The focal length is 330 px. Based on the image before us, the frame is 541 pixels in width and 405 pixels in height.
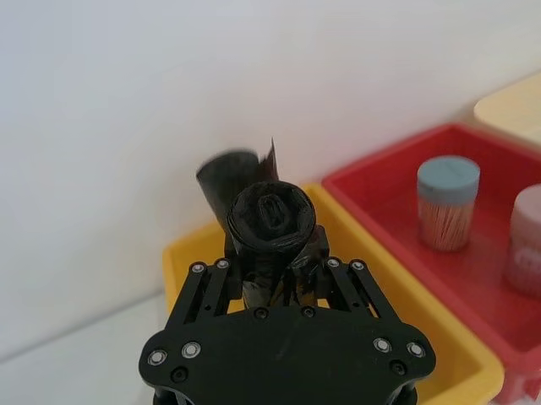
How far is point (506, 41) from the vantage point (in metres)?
0.408

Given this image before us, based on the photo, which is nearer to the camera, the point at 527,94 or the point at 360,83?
the point at 360,83

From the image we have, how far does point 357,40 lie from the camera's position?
335 millimetres

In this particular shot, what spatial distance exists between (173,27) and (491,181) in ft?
1.237

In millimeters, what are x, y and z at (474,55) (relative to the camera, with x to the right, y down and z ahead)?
(248, -180, 399)

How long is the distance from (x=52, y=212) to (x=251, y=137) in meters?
0.199

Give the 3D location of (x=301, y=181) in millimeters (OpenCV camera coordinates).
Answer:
(38, -27, 400)

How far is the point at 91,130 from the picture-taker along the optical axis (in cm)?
27.9

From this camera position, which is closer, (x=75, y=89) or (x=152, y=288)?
(x=75, y=89)

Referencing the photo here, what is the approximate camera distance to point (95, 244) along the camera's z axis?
1.095 feet

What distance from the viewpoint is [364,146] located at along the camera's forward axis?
40.7 centimetres

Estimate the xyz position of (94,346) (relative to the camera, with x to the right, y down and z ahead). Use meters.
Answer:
(-0.183, 0.149, 0.344)

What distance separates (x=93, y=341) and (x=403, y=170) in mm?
400

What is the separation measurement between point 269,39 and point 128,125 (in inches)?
5.84

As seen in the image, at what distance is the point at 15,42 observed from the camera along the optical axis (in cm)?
23.1

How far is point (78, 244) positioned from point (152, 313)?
4.29 inches

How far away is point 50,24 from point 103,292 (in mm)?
260

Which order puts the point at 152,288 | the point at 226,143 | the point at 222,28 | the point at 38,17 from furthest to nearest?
1. the point at 152,288
2. the point at 226,143
3. the point at 222,28
4. the point at 38,17

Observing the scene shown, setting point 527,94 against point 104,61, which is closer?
point 104,61

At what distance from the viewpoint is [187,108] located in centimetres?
30.1

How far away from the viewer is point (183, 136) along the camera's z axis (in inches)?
12.33

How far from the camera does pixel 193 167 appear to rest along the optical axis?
1.101 ft

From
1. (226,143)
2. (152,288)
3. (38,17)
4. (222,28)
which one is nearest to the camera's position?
(38,17)
